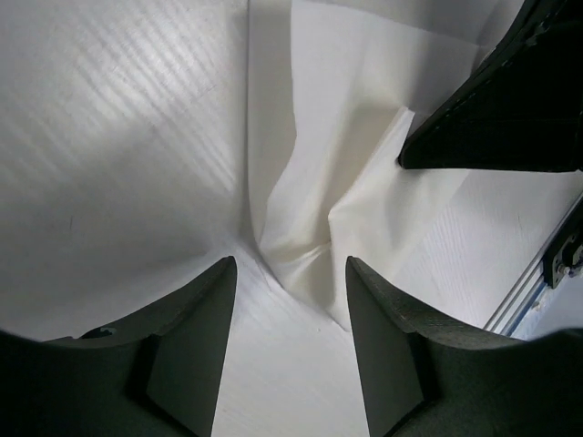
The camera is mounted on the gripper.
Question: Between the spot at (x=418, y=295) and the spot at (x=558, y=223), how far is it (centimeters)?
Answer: Roughly 26.2 centimeters

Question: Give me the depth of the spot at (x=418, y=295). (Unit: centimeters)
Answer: Roughly 27.2 centimeters

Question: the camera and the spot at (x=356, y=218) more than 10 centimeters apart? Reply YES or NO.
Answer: YES

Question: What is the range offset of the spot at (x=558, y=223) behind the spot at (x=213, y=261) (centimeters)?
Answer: Roughly 24.5 centimeters

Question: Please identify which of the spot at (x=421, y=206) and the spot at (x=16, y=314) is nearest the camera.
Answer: The spot at (x=16, y=314)

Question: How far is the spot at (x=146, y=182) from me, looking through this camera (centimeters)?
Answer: Roughly 13.5 centimeters

